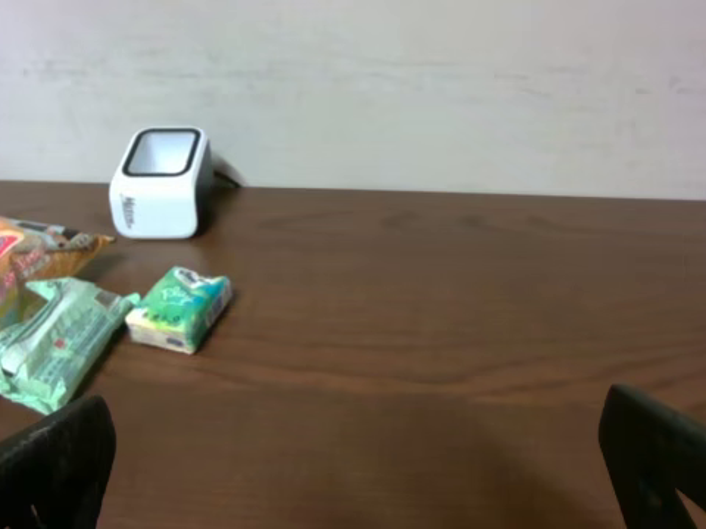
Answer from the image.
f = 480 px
Do you agree or disagree: the gripper isn't to the left of the green packet at (34, 359) in the wrist camera image. agree
Which side of the image, right or left, is nearer to the yellow snack bag at (15, 252)? left
